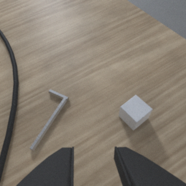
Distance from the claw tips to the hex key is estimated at 9 centimetres.
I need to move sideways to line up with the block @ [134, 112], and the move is 4 centimetres to the right.
